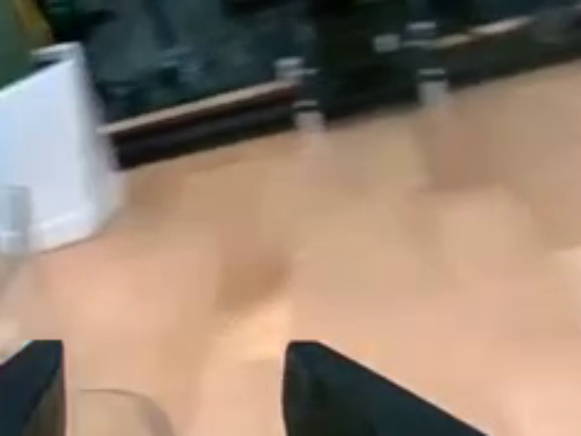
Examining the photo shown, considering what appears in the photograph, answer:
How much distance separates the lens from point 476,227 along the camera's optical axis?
53.0 centimetres

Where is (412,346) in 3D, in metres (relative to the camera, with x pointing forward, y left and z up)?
(0.434, -0.060, -0.067)

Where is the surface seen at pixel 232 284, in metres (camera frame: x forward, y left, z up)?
(0.536, 0.040, -0.044)

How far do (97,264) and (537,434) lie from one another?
1.191ft

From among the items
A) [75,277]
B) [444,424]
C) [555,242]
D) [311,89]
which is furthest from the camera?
[311,89]

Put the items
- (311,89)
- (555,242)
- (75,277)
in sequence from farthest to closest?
1. (311,89)
2. (75,277)
3. (555,242)

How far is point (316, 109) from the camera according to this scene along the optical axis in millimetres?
771

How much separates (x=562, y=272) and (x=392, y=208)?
144 millimetres

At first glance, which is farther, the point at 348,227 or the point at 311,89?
the point at 311,89

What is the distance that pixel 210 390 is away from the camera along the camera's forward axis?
434 millimetres

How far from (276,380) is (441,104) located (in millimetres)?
390

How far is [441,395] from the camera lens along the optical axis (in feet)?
1.289

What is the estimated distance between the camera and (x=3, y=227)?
658 millimetres

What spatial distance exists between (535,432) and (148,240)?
0.356 meters

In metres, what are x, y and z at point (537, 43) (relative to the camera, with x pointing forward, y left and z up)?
(0.780, -0.212, 0.155)

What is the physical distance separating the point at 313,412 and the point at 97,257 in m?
0.556

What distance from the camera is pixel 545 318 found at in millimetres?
430

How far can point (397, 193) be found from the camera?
60.3 centimetres

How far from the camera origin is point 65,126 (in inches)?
25.12

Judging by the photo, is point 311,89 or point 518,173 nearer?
point 518,173

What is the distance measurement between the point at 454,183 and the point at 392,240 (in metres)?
0.082

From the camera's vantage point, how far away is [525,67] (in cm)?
78.1

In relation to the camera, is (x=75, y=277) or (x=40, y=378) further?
(x=75, y=277)
